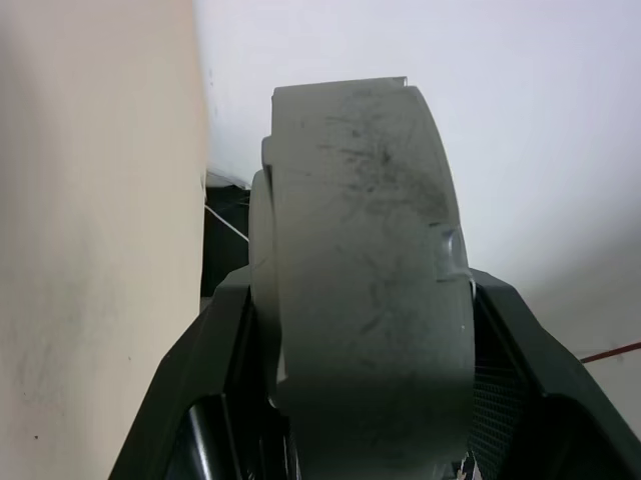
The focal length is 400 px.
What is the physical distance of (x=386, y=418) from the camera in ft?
0.20

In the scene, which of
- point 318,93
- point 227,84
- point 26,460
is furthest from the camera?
point 227,84

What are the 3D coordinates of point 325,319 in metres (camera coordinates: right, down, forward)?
(0.001, 0.012, 0.062)

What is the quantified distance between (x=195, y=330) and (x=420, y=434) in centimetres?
4.3

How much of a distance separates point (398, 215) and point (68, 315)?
0.20m

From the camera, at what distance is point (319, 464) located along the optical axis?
66 mm

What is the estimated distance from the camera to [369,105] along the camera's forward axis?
0.261ft

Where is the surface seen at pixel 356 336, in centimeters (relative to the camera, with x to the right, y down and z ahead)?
(0.6, 1.5, 6.1)

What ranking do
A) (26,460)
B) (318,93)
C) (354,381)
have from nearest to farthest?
1. (354,381)
2. (318,93)
3. (26,460)

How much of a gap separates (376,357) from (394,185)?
0.097 feet

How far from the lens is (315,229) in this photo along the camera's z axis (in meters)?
0.07

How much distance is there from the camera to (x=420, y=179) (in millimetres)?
70

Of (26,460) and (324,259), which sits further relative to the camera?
(26,460)

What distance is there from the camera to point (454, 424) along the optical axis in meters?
0.06

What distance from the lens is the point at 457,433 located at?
2.56 inches

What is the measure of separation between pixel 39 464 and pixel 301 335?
0.19m

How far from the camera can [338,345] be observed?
0.200 feet

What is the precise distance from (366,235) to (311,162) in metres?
0.02

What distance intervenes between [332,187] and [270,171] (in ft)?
0.04

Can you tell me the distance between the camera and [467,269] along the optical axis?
6.6 cm

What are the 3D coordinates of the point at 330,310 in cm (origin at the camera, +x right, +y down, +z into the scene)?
(0.2, 1.1, 6.2)

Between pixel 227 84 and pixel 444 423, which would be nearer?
pixel 444 423

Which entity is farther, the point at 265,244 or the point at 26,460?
the point at 26,460
